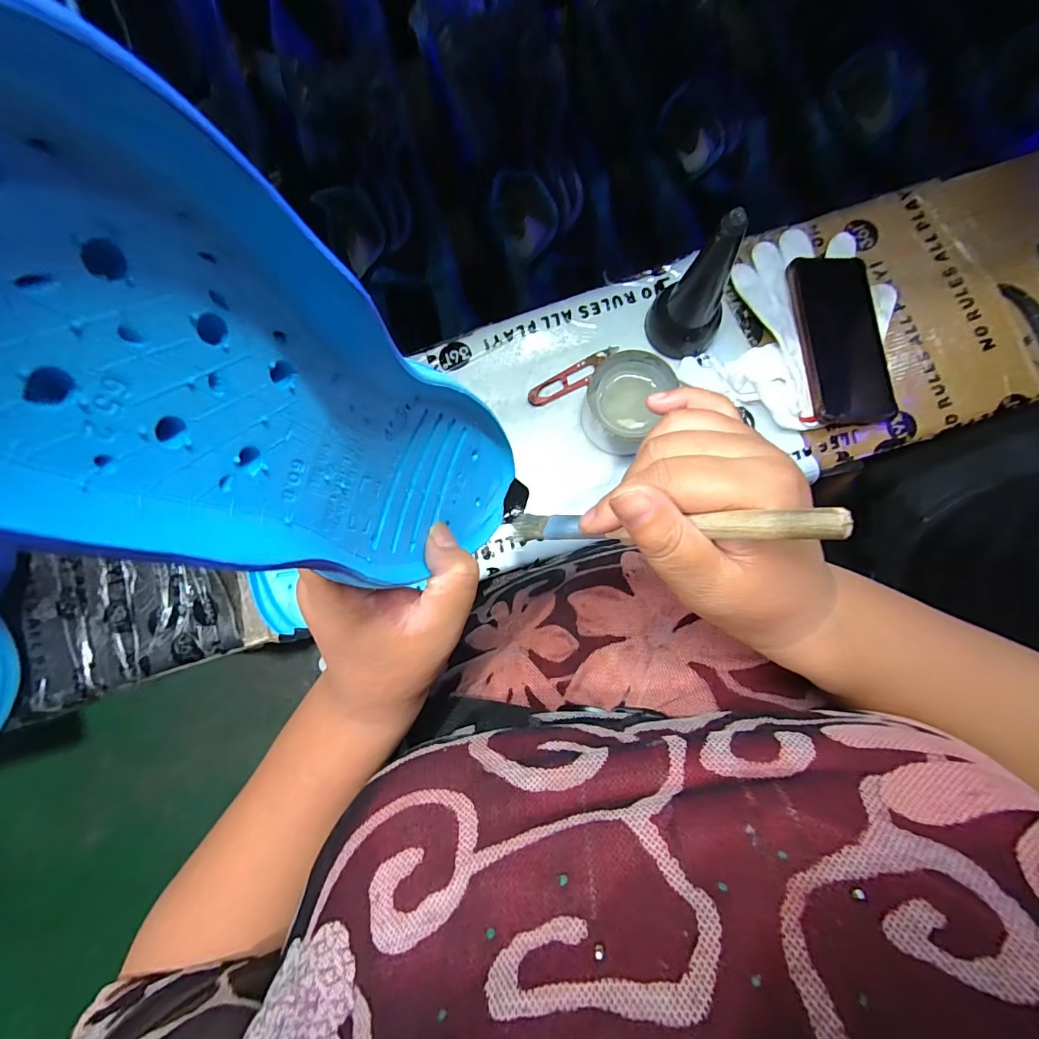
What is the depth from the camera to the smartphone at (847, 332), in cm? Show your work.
Opposite edges: (823, 257), (858, 426)
Actual span across the line of sight ≈ 16.7 cm
Span in pixels = √((858 - 823)² + (426 - 257)²) = 173 px
Focal length ≈ 450 px
Depth = focal length × actual span / span in pixels = 450 × 16.7 / 173 = 43.4 cm
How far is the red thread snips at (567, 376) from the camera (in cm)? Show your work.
Opposite edges: (527, 399), (618, 350)
Actual span across the line of sight ≈ 10.3 cm
Span in pixels = √((618 - 527)² + (399 - 350)²) = 103 px
Depth = focal length × actual span / span in pixels = 450 × 10.3 / 103 = 45.0 cm
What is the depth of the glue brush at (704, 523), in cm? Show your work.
Opposite edges: (512, 527), (852, 523)
Actual span across the line of sight ≈ 15.1 cm
Span in pixels = √((852 - 512)² + (527 - 523)²) = 340 px
Depth = focal length × actual span / span in pixels = 450 × 15.1 / 340 = 20.0 cm
